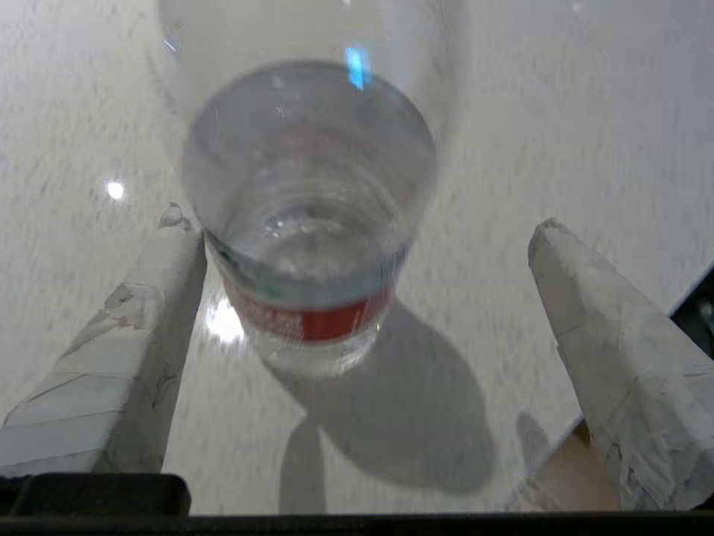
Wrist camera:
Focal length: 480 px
* **line length the spot at pixel (541, 354) to the spot at pixel (126, 146) (m):** 0.218
* **the spot at pixel (584, 75) behind the spot at pixel (126, 146) (depth) (m):** 0.042
* **depth gap the spot at pixel (600, 103) vs the spot at pixel (126, 226) (m):** 0.052
